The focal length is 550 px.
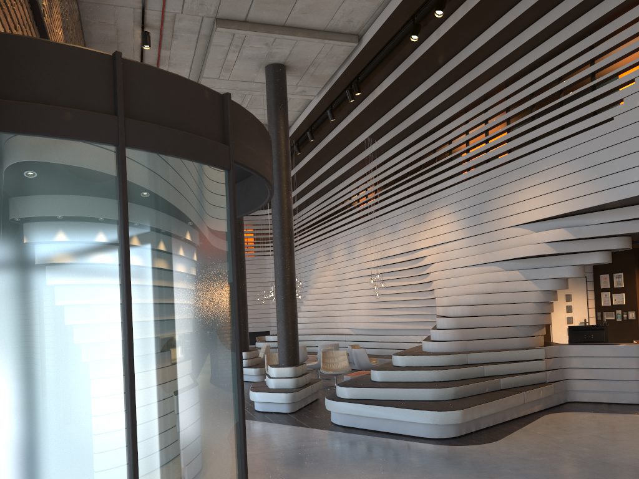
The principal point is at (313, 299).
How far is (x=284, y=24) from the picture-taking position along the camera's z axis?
28.2 ft

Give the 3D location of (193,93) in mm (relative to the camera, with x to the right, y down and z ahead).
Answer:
(-568, -975, 2606)

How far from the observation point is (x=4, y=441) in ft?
6.69

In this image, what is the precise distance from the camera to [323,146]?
13.9 meters

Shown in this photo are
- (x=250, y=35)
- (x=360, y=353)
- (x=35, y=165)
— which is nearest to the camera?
(x=35, y=165)

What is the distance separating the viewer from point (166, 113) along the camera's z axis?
2.48 meters

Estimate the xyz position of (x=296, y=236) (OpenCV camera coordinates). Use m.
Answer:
(-0.65, -2.39, 21.12)

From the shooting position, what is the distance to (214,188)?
2.69 metres

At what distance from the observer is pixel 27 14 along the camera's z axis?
3.63 metres

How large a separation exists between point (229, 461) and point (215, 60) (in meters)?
8.41

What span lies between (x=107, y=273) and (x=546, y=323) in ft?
26.3

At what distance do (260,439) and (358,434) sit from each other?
129cm

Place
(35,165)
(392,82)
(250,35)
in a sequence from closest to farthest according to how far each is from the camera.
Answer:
(35,165)
(250,35)
(392,82)

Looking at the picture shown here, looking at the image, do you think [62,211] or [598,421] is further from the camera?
[598,421]

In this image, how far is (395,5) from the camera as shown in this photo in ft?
25.9

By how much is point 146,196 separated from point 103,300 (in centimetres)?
49

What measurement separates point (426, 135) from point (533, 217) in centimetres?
390

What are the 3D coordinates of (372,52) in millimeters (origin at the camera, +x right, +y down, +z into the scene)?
(1004, -4153, 9249)

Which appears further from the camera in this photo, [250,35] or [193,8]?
[250,35]

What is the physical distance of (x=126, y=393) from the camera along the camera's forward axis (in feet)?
7.48

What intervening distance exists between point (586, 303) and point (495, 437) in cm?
563

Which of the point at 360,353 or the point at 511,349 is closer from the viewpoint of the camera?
the point at 511,349

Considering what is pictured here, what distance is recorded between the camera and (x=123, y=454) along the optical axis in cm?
226
